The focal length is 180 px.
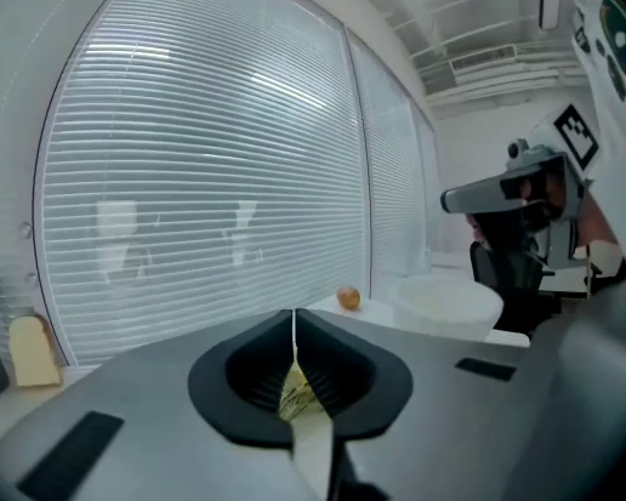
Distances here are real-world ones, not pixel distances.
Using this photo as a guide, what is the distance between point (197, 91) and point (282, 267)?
533mm

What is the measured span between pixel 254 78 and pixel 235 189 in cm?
36.0

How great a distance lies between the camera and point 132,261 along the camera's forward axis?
268 mm

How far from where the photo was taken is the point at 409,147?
120.6 centimetres

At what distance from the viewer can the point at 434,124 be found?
2.08 m

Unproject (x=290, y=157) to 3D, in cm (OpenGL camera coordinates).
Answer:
(-6.6, 28.6, -51.0)

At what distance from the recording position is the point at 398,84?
1146mm

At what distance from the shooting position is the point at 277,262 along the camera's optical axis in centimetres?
52.5

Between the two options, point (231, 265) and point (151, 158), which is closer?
point (151, 158)

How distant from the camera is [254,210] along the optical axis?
45.3 centimetres

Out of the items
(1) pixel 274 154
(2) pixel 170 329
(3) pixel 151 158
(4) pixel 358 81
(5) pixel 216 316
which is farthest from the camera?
(4) pixel 358 81

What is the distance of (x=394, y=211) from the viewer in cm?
100.0

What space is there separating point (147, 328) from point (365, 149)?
99.9 centimetres

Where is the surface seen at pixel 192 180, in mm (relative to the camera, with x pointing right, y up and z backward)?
(-267, 151, -333)

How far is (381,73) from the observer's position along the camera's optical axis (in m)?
0.92

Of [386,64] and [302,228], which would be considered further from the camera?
[386,64]

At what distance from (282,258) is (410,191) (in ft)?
3.69
